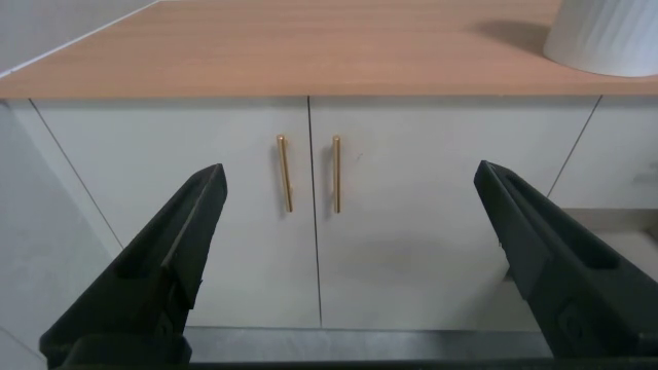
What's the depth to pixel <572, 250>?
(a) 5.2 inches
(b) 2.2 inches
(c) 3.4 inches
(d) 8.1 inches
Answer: (c) 3.4 inches
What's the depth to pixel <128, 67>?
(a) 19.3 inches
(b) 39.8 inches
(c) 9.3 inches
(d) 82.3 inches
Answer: (a) 19.3 inches
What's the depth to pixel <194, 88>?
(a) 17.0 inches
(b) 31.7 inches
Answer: (a) 17.0 inches
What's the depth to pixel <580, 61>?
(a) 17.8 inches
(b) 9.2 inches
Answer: (a) 17.8 inches
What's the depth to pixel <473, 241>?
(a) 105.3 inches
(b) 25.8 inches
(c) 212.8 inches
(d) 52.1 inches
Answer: (b) 25.8 inches
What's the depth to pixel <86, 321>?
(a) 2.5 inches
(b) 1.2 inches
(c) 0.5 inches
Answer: (a) 2.5 inches
